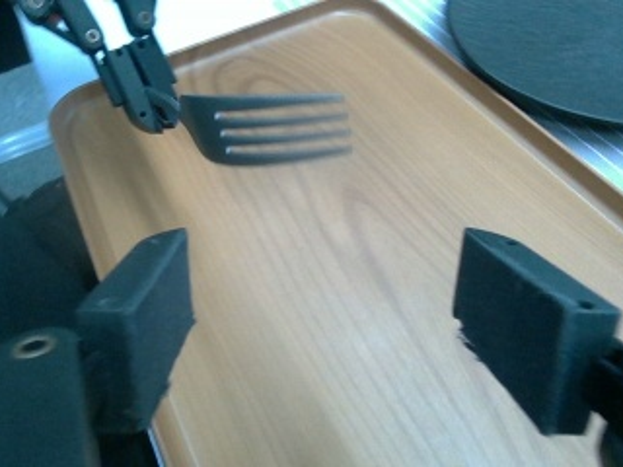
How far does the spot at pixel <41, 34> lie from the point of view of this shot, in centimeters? 33.7 cm
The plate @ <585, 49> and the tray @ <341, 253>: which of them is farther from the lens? The plate
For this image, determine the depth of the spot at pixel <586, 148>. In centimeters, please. 27.2 cm
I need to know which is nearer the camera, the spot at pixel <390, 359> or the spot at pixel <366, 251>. The spot at pixel <390, 359>
